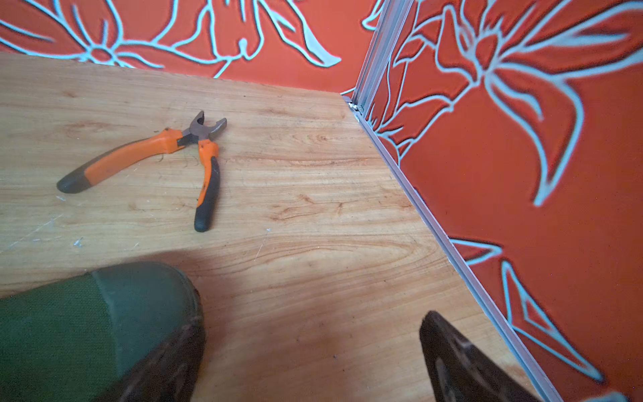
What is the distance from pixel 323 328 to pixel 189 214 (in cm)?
14.9

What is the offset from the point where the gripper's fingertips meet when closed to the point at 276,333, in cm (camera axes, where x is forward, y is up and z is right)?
(6.7, -4.1, -2.8)

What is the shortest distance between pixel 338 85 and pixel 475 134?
320 millimetres

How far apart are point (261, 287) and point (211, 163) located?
131mm

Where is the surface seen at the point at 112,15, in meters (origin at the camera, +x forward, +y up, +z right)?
(0.341, 0.255, -0.307)

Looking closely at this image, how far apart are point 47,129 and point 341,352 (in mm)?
349

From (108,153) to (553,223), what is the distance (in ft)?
1.408

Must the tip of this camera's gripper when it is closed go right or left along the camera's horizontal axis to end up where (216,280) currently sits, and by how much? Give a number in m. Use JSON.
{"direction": "left", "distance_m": 0.077}

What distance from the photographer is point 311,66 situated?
471 millimetres

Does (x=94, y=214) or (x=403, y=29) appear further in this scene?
(x=403, y=29)

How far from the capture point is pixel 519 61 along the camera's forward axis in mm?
239

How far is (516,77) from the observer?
0.795ft

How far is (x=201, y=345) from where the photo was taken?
9.5cm

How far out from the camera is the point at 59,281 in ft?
0.459

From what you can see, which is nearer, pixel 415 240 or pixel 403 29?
pixel 415 240

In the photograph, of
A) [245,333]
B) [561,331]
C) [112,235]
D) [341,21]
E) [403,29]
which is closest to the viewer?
[245,333]

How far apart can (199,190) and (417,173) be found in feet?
1.066

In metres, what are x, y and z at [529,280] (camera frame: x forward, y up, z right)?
(0.237, -0.083, 0.227)

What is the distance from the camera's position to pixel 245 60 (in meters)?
0.427

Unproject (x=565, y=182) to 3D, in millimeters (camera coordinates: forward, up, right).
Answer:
(209, 11, 233)

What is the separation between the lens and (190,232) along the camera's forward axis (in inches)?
7.75

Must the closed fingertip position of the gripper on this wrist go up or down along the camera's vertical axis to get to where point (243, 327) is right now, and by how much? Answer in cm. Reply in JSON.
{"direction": "down", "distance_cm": 3.6}

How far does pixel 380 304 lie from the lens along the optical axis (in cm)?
19.7

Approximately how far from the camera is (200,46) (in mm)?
395

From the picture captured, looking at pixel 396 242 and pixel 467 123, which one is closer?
pixel 396 242

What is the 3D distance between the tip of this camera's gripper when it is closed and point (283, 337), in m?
0.083

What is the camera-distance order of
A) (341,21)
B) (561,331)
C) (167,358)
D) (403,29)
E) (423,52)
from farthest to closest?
(341,21) → (403,29) → (423,52) → (561,331) → (167,358)
